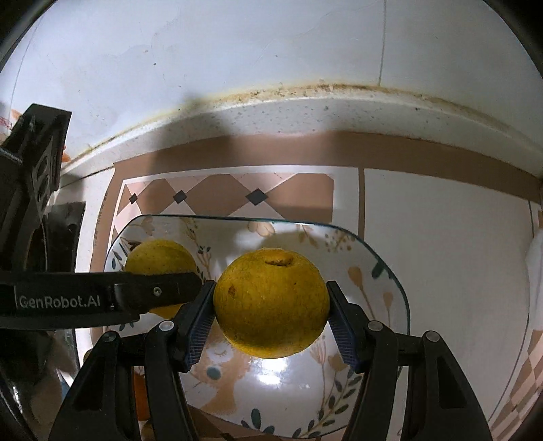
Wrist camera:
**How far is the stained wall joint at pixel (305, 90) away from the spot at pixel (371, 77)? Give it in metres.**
0.050 m

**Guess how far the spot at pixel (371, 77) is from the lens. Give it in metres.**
0.104 m

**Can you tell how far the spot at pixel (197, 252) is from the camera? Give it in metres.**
0.164 m

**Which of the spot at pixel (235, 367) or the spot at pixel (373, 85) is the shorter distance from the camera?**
the spot at pixel (373, 85)

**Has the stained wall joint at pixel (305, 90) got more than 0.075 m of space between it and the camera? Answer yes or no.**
yes

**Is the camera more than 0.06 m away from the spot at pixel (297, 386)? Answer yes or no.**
yes

